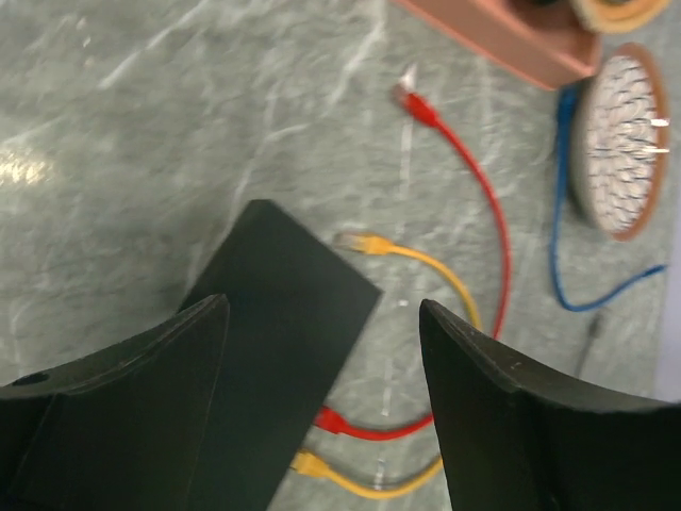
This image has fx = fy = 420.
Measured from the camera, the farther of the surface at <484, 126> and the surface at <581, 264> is the surface at <581, 264>.
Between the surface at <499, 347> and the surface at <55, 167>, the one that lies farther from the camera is the surface at <55, 167>.
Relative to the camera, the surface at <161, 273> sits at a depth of 211 mm.
